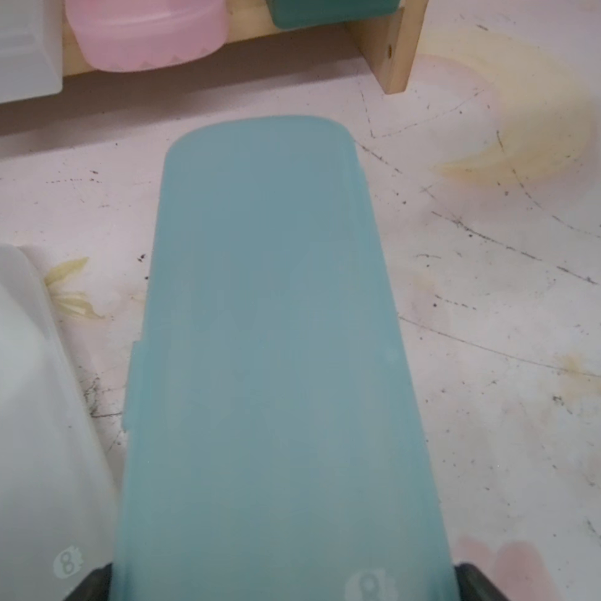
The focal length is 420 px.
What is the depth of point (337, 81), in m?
0.293
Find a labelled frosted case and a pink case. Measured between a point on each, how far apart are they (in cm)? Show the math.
Labelled frosted case: pixel (3, 489), depth ≈ 18.3 cm
Pink case: pixel (135, 31), depth ≈ 18.3 cm
Difference across the image ≈ 19.8 cm
Depth difference = 18.3 − 18.3 = 0.0 cm
Total distance = √(difference across the image² + depth difference²) = √(19.8² + 0.0²) = 19.8 cm
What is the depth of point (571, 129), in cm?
27.0
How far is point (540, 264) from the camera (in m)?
0.227
